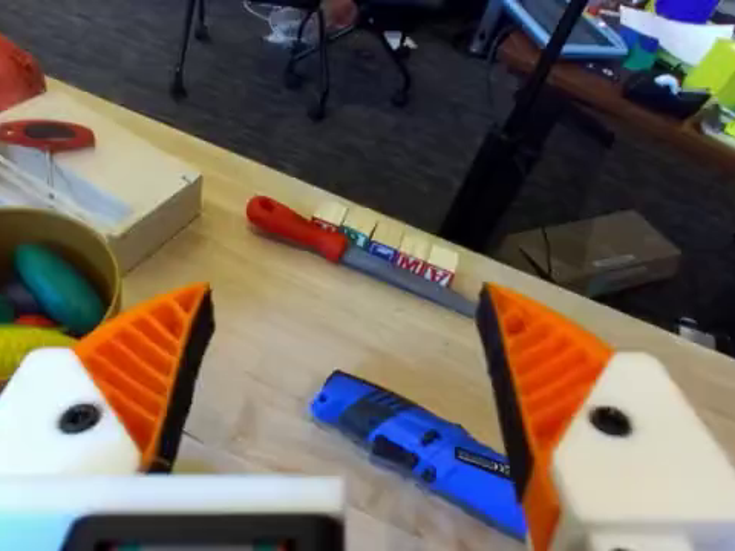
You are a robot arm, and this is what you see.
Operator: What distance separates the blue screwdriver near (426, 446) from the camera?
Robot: 413 mm
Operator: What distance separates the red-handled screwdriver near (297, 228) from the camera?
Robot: 541 mm
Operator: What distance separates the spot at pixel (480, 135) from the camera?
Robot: 2534 mm
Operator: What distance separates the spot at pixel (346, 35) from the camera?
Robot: 2800 mm
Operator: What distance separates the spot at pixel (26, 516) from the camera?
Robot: 91 mm
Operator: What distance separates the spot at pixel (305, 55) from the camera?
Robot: 2521 mm
